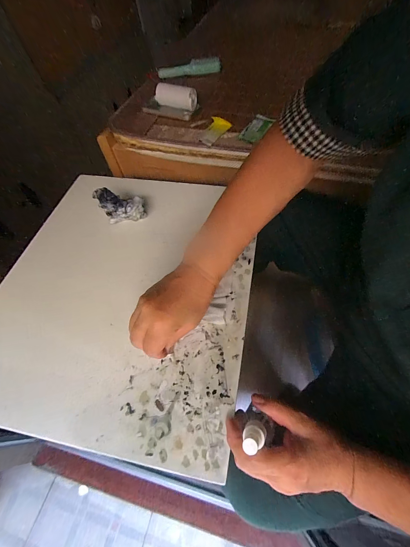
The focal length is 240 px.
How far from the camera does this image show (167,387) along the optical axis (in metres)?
0.29

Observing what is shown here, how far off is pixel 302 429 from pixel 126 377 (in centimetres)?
21.2

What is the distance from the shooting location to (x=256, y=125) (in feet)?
1.78

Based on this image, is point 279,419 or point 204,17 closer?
point 279,419

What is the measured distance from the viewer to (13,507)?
0.66 meters

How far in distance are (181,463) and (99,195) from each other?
0.39 meters

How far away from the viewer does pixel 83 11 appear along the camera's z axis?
0.41 meters

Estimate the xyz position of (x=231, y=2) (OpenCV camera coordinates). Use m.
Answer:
(0.051, -0.514, 0.453)

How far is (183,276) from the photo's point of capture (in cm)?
27.4

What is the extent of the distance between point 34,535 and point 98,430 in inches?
26.94

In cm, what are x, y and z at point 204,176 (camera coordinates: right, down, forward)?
(0.0, -24.5, 60.6)

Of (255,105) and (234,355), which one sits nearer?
(234,355)

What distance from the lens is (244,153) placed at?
533 mm

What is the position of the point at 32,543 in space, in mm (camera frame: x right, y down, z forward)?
(-437, 690, 618)

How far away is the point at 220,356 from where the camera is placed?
0.30 m

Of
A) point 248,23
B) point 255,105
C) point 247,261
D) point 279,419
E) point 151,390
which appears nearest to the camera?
point 279,419

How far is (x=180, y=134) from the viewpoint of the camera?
0.56m

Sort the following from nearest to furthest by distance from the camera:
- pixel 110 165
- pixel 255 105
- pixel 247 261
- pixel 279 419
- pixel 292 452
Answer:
pixel 292 452, pixel 279 419, pixel 247 261, pixel 255 105, pixel 110 165

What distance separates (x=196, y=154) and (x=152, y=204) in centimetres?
19.7

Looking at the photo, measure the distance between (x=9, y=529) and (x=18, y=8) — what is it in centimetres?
114.8

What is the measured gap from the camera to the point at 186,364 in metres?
0.30

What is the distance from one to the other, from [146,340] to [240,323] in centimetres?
12.6
